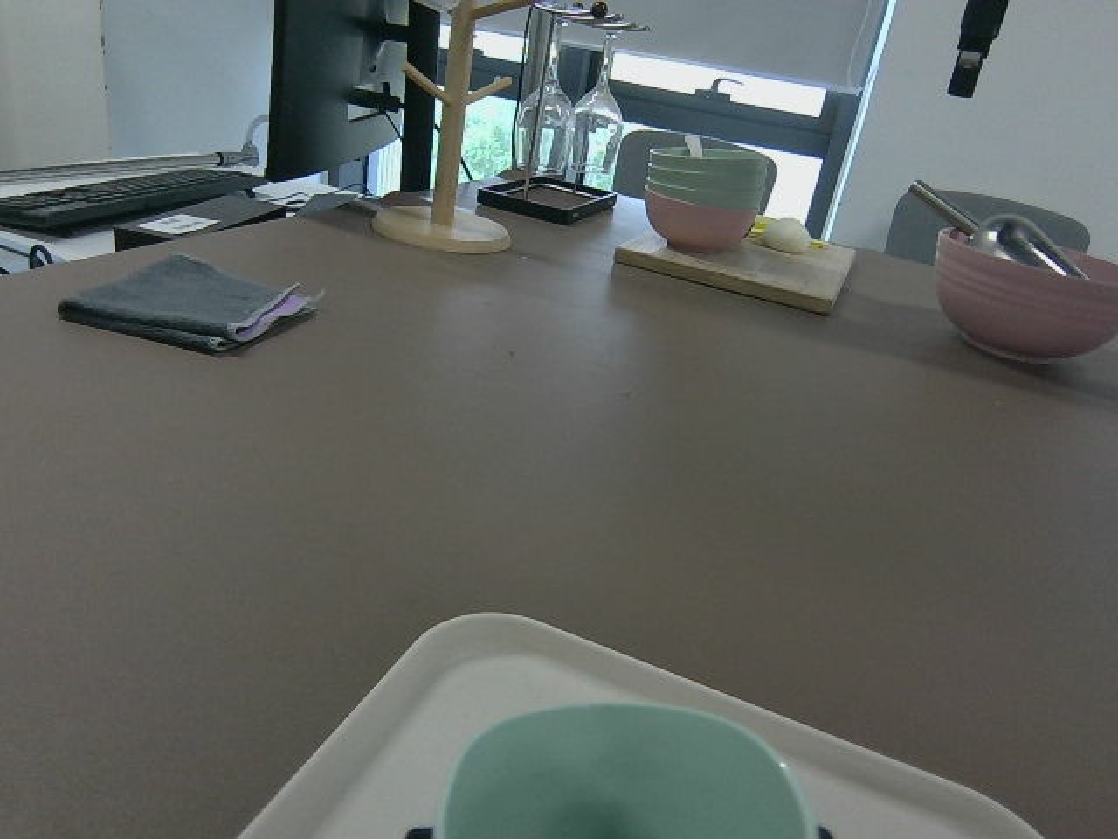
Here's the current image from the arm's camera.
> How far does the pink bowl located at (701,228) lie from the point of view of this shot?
88.4 cm
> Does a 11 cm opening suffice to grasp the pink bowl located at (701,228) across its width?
yes
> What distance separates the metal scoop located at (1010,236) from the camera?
78.2 cm
